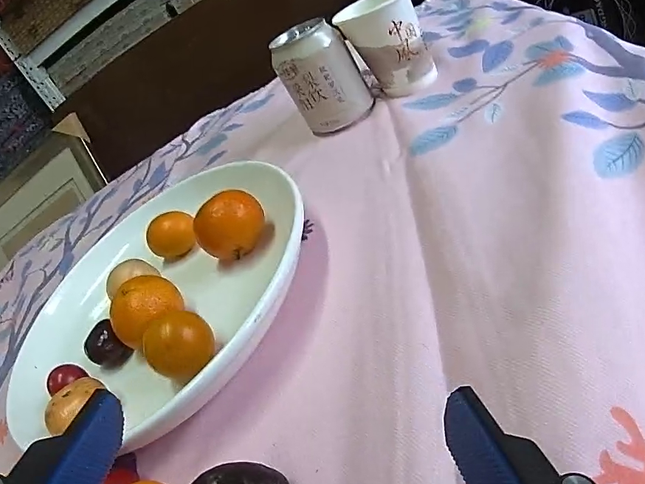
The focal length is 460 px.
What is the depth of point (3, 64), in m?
1.172
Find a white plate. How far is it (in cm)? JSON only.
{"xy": [239, 298], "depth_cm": 27.0}
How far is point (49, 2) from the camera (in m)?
0.929
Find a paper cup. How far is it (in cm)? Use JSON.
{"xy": [383, 29], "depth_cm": 31.9}
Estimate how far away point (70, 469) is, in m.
0.081
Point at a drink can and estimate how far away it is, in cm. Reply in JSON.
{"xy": [313, 62], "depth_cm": 33.7}
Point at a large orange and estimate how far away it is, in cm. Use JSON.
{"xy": [141, 298], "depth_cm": 25.7}
